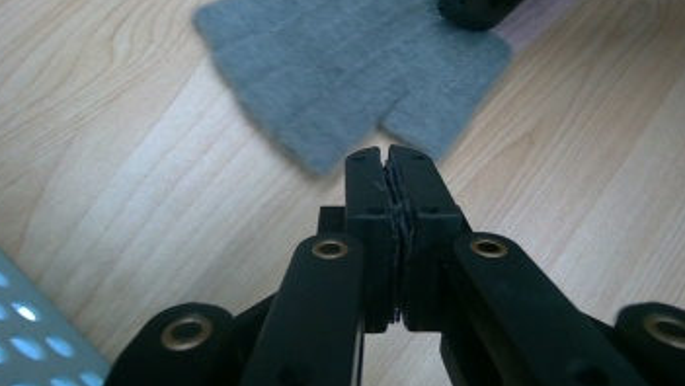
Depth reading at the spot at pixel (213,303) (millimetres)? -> 153 mm.
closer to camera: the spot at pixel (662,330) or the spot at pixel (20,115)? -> The spot at pixel (662,330).
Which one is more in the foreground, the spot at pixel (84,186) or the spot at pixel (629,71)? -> The spot at pixel (84,186).
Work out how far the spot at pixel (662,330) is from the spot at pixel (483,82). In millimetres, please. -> 142 mm.
